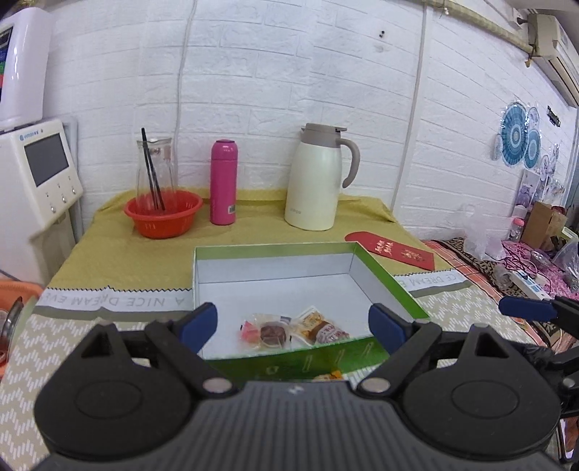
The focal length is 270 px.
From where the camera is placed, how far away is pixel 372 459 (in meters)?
0.037

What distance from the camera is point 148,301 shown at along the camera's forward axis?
1.177 ft

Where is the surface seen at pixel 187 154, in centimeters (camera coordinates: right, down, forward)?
(-28.0, -21.8, 62.1)

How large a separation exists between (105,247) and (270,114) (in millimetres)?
506

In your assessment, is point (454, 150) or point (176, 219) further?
point (454, 150)

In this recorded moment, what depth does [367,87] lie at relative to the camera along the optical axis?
661 mm

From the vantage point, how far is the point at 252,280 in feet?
1.460

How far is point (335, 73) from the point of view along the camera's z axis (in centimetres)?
62.2

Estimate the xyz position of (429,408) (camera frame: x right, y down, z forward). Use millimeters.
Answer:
(30, 38, 47)

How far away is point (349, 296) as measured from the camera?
1.460ft

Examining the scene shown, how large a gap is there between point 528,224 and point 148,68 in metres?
1.834

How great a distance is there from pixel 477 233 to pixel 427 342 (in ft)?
3.387

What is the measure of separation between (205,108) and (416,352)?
0.677 meters

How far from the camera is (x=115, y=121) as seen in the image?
51.6 centimetres

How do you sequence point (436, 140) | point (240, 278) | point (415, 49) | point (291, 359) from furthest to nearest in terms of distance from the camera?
1. point (436, 140)
2. point (415, 49)
3. point (240, 278)
4. point (291, 359)

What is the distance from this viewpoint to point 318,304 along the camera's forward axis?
417 mm

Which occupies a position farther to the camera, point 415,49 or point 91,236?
point 415,49

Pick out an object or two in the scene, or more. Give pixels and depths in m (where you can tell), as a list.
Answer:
- green box (384, 279): 0.406 m
- orange-printed packet (322, 328): 0.334 m
- orange basket (163, 214)
- red envelope (391, 250): 0.628 m
- worktop (109, 254): 0.442 m
- dark round sweet (270, 332): 0.316 m
